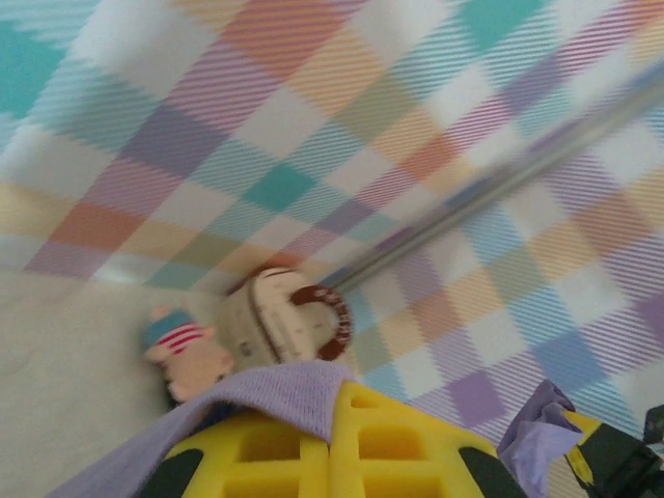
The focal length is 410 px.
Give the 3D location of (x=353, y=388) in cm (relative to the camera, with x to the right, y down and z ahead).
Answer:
(0.6, 2.9, 8.5)

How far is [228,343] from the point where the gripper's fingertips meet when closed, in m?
0.683

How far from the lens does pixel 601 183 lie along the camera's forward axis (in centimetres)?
70.6

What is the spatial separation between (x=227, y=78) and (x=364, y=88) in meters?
0.162

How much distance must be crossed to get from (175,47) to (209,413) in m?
0.372

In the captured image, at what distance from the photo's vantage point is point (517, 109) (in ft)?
2.032

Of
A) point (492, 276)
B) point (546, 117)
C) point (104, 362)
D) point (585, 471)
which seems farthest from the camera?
point (492, 276)

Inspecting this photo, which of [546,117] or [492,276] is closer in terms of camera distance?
[546,117]

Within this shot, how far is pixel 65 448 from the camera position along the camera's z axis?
18.91 inches

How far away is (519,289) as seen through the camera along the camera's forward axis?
75.6cm

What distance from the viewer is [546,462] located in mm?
384

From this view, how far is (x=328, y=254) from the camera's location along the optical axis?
0.844 m

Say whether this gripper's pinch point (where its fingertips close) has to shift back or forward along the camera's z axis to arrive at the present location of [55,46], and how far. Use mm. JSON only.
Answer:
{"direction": "forward", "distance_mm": 235}

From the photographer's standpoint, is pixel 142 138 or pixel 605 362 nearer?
pixel 142 138

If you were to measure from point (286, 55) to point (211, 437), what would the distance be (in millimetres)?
409

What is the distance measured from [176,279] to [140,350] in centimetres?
14.1

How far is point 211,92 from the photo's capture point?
415 mm

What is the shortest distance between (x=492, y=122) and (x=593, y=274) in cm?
31.8

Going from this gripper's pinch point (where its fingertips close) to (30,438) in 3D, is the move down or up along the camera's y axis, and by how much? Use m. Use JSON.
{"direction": "down", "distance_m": 0.179}

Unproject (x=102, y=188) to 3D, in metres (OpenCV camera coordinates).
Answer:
(-0.263, -0.073, 0.474)

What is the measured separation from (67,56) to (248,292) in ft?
1.526

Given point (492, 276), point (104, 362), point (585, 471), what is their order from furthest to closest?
point (492, 276)
point (104, 362)
point (585, 471)

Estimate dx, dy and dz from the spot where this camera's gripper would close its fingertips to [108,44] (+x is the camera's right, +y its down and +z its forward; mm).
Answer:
(-184, -209, 247)

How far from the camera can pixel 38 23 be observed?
12.21 inches

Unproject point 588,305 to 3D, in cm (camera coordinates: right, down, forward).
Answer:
(44.8, 9.4, 68.8)

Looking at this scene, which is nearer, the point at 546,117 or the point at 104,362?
the point at 104,362

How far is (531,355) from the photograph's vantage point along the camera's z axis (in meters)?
0.724
